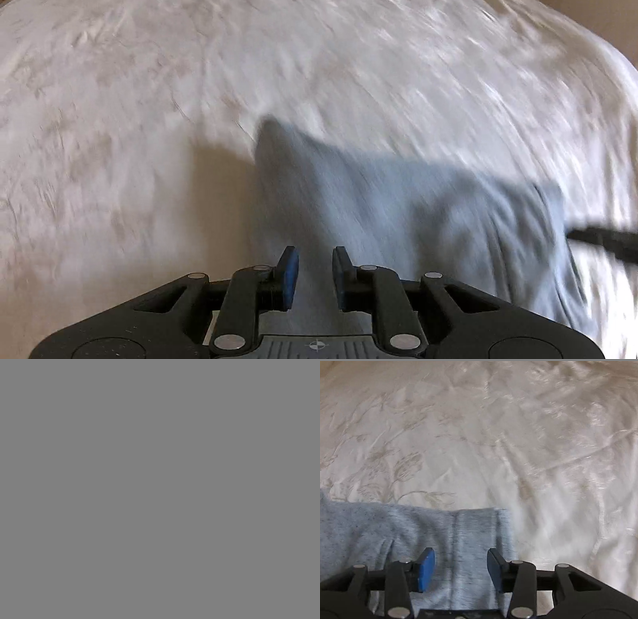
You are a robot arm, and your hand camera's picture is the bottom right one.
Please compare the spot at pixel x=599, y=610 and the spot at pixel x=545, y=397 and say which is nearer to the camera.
spot at pixel x=599, y=610
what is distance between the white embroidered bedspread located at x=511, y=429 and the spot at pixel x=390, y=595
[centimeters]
30.9
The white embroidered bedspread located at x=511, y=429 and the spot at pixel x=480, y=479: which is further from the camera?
white embroidered bedspread located at x=511, y=429
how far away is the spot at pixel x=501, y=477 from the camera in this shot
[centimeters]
27.5
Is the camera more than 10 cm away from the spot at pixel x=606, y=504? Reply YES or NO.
YES.
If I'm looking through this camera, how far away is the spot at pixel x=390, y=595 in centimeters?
6.1
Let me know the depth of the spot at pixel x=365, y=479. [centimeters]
31.4
